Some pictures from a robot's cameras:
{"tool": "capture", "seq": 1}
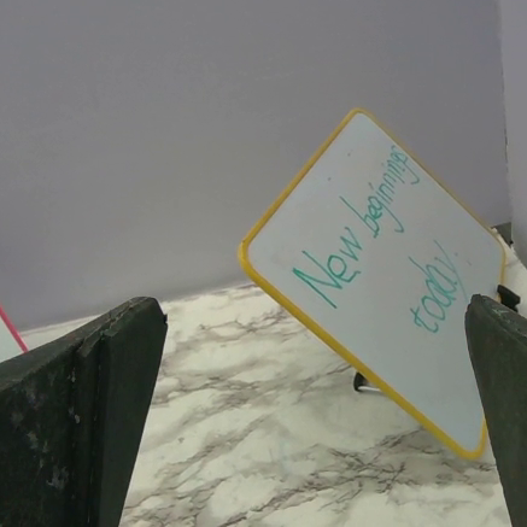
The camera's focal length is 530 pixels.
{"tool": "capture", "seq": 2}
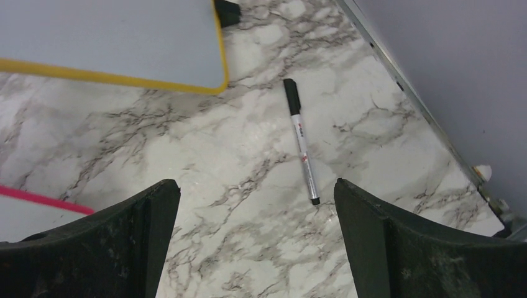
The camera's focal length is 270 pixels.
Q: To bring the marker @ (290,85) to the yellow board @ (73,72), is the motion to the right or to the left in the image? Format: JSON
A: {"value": "left"}
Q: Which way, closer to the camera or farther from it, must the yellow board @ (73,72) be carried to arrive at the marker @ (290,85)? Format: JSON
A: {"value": "farther"}
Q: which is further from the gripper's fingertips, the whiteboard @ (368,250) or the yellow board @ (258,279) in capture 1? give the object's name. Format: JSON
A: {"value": "whiteboard"}
